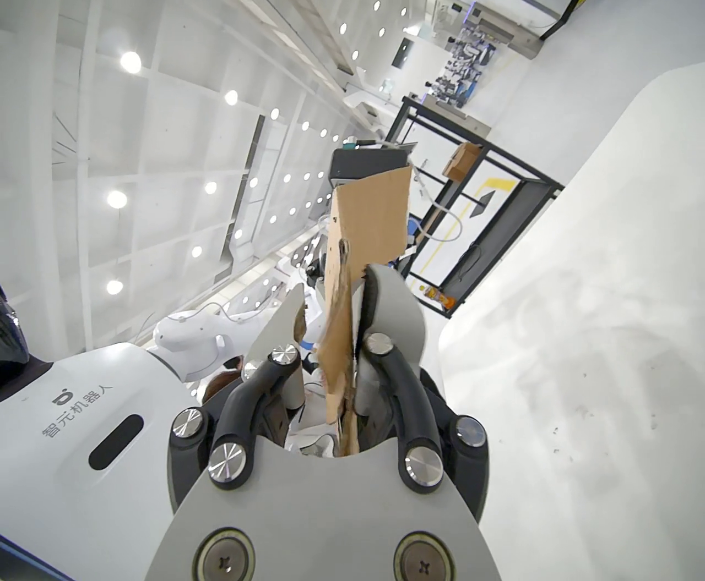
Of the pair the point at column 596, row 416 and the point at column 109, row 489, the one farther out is the point at column 109, row 489.
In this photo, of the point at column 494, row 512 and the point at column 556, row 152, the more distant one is the point at column 556, row 152.
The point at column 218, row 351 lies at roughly 54.7cm from the camera.
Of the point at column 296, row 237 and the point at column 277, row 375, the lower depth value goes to the point at column 277, row 375.
